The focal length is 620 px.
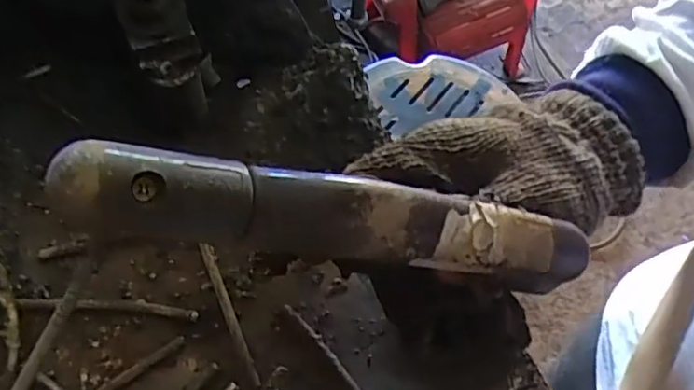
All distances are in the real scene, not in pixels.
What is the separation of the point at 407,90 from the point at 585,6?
1.138 metres

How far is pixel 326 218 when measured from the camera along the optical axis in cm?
18.3

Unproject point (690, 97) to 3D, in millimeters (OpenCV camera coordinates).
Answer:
(162, -46, 291)

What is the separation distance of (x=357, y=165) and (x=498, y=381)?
0.129m

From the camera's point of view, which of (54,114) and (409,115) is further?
(409,115)

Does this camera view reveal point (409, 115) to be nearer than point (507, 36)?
Yes

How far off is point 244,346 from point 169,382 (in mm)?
40

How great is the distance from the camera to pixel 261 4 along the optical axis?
1.279ft

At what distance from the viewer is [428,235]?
19.2 centimetres

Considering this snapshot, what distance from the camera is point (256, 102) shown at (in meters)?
0.376

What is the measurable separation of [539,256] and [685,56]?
5.61 inches

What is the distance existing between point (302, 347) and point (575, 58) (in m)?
1.680

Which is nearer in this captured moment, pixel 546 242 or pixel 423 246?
pixel 423 246

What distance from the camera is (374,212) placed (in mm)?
183

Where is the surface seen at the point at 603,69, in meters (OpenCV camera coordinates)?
(0.126, -0.062, 0.304)

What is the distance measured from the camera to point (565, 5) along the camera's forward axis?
1.852 metres

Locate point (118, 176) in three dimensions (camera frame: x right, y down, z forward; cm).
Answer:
(-6.0, -0.5, 16.4)

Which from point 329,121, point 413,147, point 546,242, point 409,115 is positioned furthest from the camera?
point 409,115

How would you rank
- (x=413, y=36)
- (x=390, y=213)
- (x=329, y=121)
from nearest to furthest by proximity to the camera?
(x=390, y=213) → (x=329, y=121) → (x=413, y=36)

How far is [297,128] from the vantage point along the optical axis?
0.366 metres

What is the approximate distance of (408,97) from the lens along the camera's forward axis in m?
0.986

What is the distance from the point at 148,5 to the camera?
31.2 cm

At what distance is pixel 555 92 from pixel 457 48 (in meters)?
1.148
